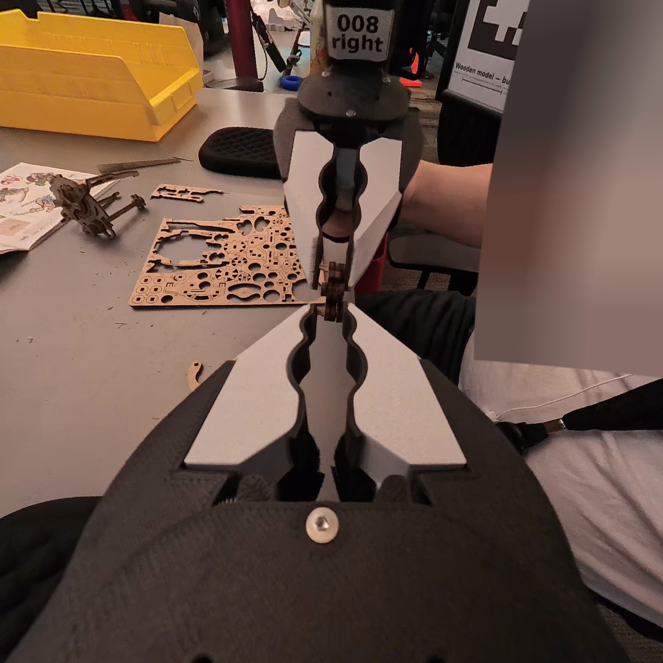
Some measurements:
**Question:** How far is the desk at x=71, y=358 from me, looking through this camera? Reply in plain English.
**Answer:** Roughly 221 millimeters from the viewpoint.

**Question:** Length of the straight line joining the desk at x=71, y=358 and the yellow bin at x=89, y=79? Reply in plain English.
**Answer:** Just about 409 millimeters.

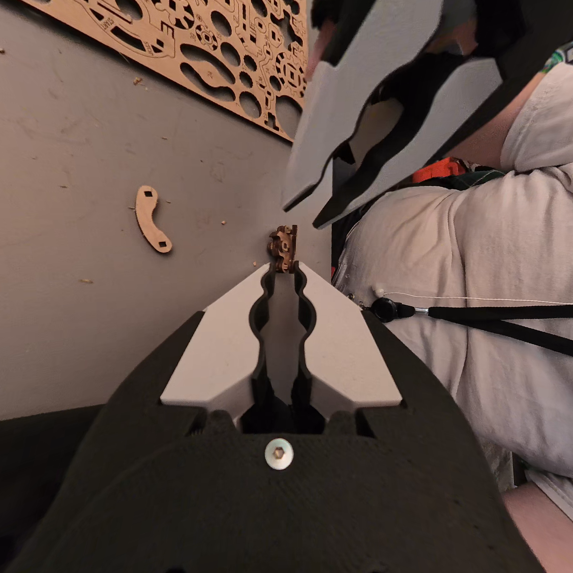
**Question:** How far is the punched wooden sheet at x=198, y=52 from me, looking through this camera? Reply in plain English.
**Answer:** Roughly 136 millimeters from the viewpoint.

**Question:** Length of the straight line joining the punched wooden sheet at x=198, y=52 and pixel x=162, y=237? Reply in plain English.
**Answer:** Just about 111 millimeters.

